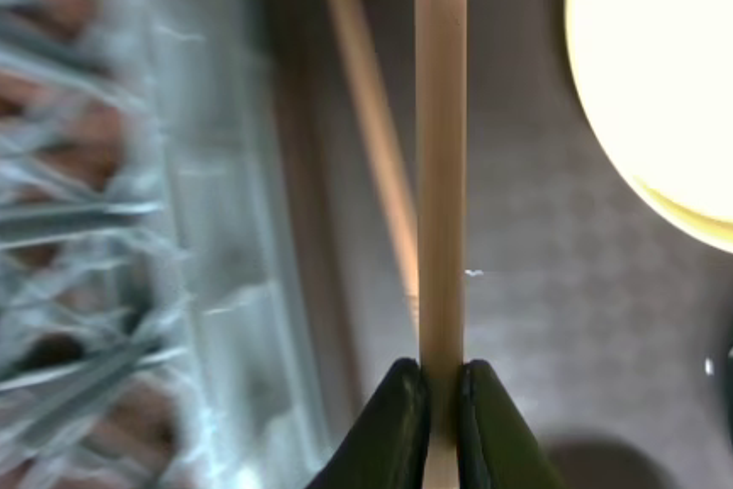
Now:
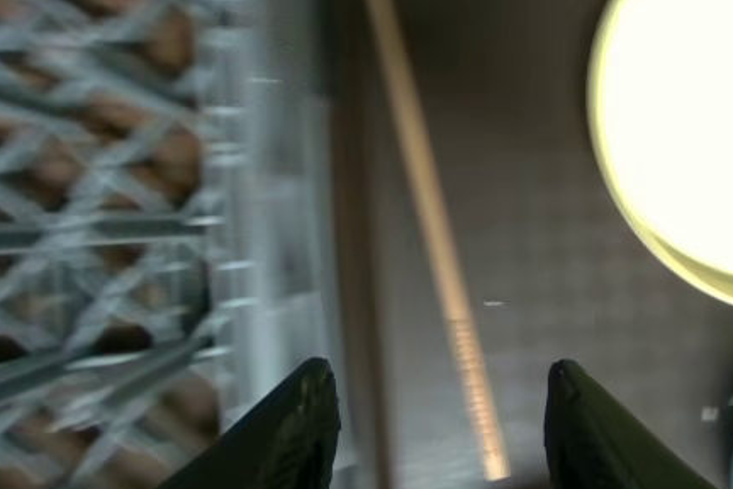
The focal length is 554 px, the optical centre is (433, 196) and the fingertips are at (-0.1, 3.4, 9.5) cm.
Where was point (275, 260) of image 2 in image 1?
[217, 249]
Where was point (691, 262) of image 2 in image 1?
[684, 211]
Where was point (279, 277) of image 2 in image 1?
[223, 269]
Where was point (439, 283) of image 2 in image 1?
[395, 235]
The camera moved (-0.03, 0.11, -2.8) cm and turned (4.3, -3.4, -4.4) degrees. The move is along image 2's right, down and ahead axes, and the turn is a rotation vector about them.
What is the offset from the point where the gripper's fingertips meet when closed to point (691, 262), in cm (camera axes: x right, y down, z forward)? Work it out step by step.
Same point in image 1: (684, 211)
Lens distortion: small
Corrected for the turn = (684, 211) rotated by (-4.3, 3.4, 4.4) degrees = (723, 275)
Parallax in x = 723 - 691 = 32 px
Pixels from centre = 723 - 433 = 290 px
Depth = (focal length * move right - pixels from centre * move ahead) / parallax = (554 * (-0.03) - 290 * (-2.8)) / 32 = (-16.62 - (-812)) / 32 = 795.38 / 32 = 24.9 cm
Right of the camera = (x - centre x) * depth / focal length = (691 - 433) * 24.9 / 554 = 11.6 cm
Down from the camera = (y - centre y) * depth / focal length = (262 - 196) * 24.9 / 554 = 3.0 cm
From the fingertips = (right, down, depth) - fingertips = (11.6, 3.0, 24.9) - (-0.1, 3.4, 9.5) = (11.7, -0.4, 15.4) cm
If I closed now, would that point be between the fingertips? no
